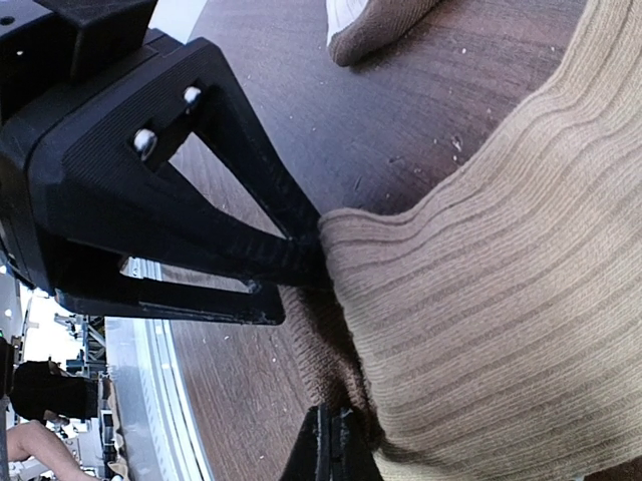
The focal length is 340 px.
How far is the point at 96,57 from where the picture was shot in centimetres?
6.5

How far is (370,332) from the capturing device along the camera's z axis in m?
0.072

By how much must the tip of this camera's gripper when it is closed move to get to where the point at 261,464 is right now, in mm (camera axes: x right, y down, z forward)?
(-31, 48, 38)

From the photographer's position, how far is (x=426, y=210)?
7.8 cm

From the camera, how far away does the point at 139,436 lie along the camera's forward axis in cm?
32.8

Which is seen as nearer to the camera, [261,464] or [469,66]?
[469,66]

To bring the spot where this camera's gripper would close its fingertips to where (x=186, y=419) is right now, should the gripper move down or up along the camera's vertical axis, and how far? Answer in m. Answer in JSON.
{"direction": "down", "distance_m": 0.076}

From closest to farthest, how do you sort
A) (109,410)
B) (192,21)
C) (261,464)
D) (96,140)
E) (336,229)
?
(96,140)
(336,229)
(261,464)
(192,21)
(109,410)

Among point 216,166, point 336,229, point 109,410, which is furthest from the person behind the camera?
point 109,410

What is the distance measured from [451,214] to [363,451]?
58 millimetres

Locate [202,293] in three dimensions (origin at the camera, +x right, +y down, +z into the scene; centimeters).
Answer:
(-3.9, 1.7, 10.1)

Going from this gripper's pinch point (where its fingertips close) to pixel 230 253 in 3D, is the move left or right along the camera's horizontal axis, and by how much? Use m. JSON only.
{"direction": "left", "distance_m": 0.023}

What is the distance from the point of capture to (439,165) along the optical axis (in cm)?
8.7

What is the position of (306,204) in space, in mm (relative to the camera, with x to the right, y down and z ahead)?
(-6, -10, 100)

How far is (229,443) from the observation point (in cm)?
15.4

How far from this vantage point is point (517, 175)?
0.211 ft

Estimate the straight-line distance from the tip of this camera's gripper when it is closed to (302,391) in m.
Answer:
0.026

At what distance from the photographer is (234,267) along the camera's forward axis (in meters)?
0.077

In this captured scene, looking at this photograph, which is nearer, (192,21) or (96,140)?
(96,140)

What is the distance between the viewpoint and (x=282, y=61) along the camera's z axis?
171 millimetres

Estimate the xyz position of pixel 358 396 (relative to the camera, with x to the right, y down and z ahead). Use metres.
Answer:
(0.009, 0.044, 0.087)

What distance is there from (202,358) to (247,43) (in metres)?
0.225

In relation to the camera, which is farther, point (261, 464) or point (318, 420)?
point (261, 464)

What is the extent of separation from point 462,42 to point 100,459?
1072mm

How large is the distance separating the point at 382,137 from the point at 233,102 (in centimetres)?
4.8

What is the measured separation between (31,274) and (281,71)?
0.152m

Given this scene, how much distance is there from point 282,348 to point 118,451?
0.551 meters
